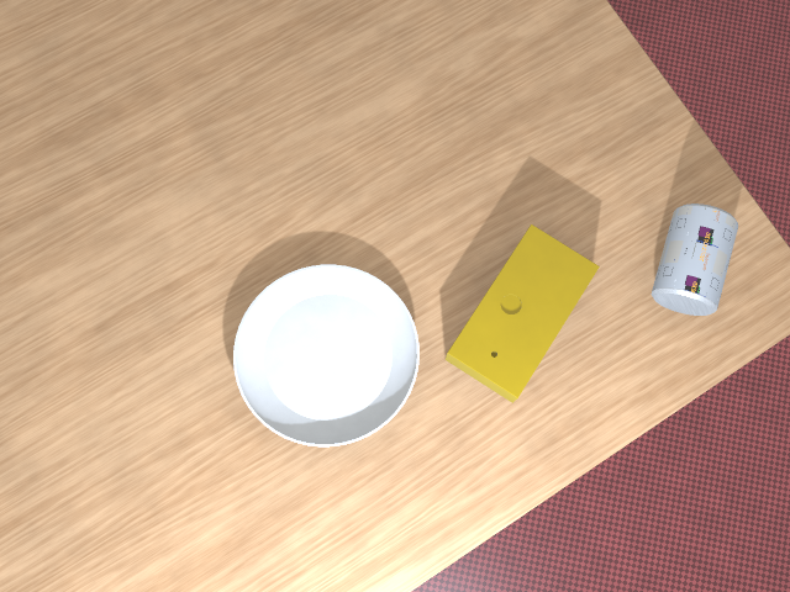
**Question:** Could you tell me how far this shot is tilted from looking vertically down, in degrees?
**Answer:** ~13 degrees.

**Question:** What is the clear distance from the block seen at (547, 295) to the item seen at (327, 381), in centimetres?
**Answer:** ~2.9cm.

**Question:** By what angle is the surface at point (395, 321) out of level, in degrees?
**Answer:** ~32 degrees.

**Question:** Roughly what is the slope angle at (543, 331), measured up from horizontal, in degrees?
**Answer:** ~0 degrees.

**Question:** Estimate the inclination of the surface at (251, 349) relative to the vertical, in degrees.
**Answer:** ~58 degrees.

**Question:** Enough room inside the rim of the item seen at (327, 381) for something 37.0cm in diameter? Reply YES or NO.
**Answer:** NO.

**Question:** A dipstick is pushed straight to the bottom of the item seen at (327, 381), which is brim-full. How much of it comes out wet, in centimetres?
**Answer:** ~2.0cm.

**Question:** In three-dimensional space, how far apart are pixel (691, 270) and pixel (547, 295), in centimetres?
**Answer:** ~15.9cm.

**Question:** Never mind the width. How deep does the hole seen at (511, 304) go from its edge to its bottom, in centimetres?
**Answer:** ~0.3cm.

